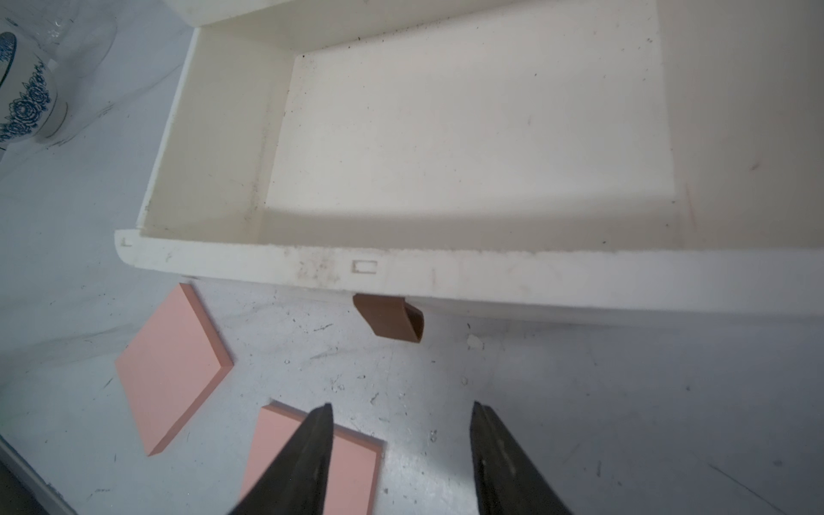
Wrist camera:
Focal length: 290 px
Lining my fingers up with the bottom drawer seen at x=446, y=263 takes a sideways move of 13mm to the right.
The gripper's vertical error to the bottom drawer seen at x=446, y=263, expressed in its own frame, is 46mm up.
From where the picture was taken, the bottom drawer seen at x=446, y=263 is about 91mm away.
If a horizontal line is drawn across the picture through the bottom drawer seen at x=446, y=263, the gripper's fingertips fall below it.
